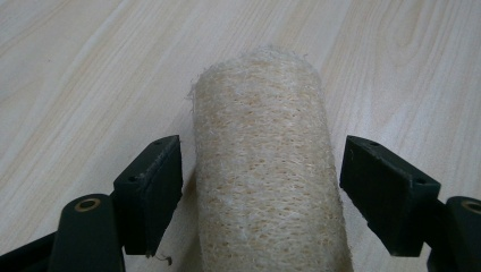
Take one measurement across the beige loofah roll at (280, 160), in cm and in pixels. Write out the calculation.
Physical span ≈ 4.3 cm
Opposite edges: (197, 165), (332, 158)
Span in pixels = √((332 − 197)² + (165 − 158)²) = 135 px
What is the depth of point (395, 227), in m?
0.067
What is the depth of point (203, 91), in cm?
8.2
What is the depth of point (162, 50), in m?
0.135
